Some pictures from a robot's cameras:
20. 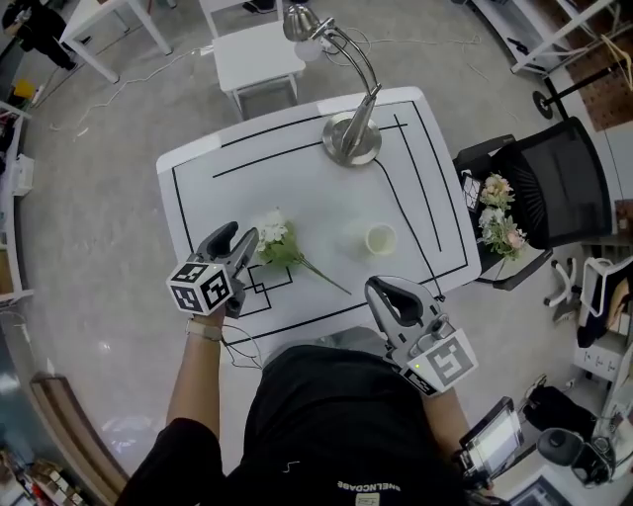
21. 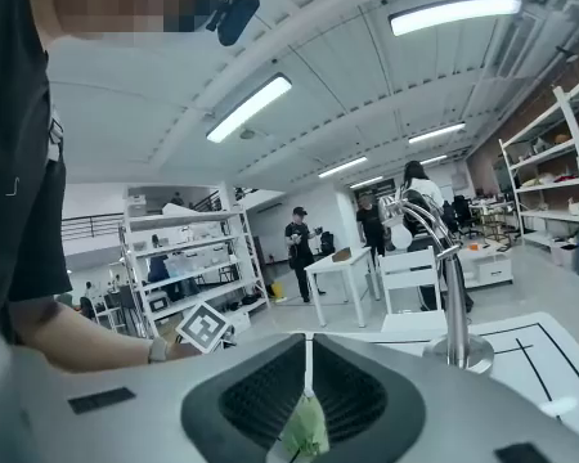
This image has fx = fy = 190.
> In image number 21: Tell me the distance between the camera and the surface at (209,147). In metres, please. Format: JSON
{"estimate_m": 2.96}
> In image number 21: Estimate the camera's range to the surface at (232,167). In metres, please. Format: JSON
{"estimate_m": 4.01}
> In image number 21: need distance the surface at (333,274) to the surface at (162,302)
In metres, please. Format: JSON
{"estimate_m": 3.09}
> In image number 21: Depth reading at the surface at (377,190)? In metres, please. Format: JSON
{"estimate_m": 4.96}
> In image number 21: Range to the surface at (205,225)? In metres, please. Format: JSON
{"estimate_m": 3.17}
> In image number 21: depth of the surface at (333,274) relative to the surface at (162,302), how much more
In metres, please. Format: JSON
{"estimate_m": 1.56}
